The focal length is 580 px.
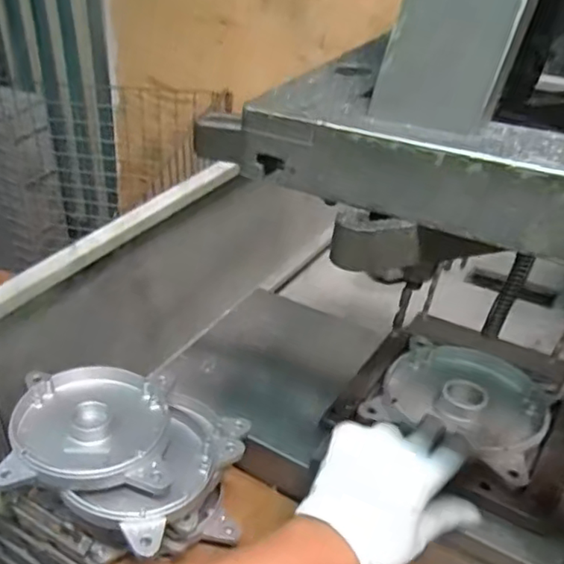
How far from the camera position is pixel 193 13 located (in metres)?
1.713

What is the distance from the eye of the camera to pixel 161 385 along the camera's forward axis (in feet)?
1.787

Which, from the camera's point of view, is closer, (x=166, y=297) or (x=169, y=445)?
(x=169, y=445)

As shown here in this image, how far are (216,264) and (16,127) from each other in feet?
4.695

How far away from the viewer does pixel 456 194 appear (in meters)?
0.320

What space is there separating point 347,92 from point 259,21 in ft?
4.252

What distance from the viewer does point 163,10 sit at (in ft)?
5.731

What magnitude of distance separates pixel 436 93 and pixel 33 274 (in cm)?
35.5

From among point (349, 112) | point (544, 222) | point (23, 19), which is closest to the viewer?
point (544, 222)

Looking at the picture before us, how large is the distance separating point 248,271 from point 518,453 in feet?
1.626

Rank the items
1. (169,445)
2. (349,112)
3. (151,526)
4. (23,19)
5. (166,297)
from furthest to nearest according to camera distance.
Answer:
(23,19) > (166,297) > (169,445) > (151,526) > (349,112)

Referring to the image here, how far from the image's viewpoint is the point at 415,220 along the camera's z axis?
33.4 cm

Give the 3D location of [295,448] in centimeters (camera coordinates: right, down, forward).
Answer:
(1.2, 18.5, 62.5)

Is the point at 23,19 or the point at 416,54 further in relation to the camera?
the point at 23,19

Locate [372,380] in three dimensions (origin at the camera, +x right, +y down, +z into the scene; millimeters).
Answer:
(85, 105, 605)

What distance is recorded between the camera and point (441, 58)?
33.1cm

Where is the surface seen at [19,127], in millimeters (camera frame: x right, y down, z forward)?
(-887, -501, 1918)

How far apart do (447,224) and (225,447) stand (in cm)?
28.2

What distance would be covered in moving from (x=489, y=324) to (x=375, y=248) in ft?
0.813

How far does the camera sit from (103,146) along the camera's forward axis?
2063 mm

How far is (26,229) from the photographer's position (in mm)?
2013

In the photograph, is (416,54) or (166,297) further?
(166,297)

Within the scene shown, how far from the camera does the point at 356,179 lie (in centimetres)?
34.1
